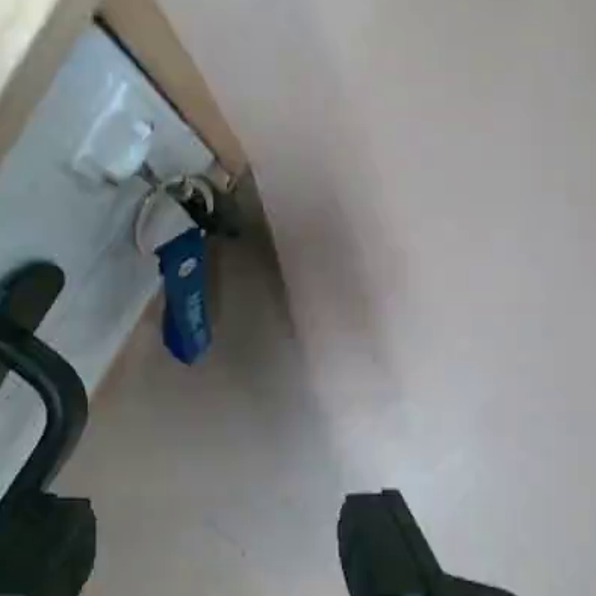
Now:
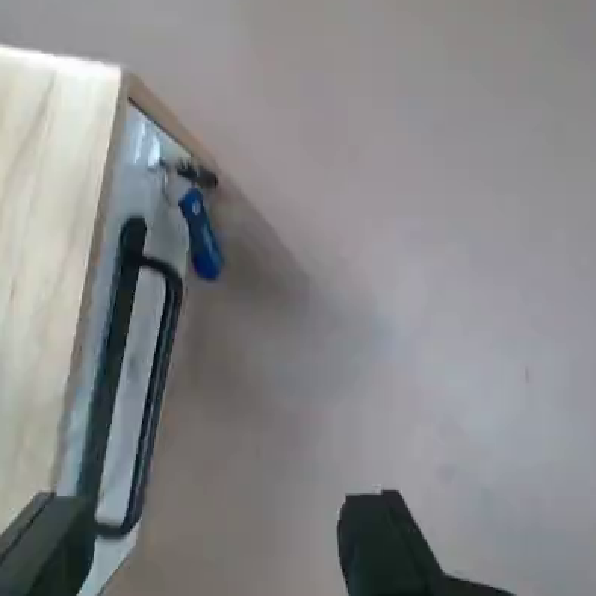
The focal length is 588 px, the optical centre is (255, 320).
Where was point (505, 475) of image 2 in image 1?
out of view
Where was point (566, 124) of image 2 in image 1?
out of view
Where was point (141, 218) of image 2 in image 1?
[56, 267]
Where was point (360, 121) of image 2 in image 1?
[487, 205]
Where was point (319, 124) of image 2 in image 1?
[426, 184]
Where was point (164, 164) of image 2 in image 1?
[149, 174]
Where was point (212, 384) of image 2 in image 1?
[118, 484]
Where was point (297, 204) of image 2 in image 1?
[343, 286]
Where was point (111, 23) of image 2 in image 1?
out of view
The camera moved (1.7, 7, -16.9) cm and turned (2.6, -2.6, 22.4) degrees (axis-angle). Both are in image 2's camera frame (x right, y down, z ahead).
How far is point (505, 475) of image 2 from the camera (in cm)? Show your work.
Match in image 1: out of view, so can't triangulate
Depth ≈ 46.1 cm
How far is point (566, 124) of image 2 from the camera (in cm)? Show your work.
Match in image 1: out of view, so can't triangulate
Depth ≈ 43.6 cm
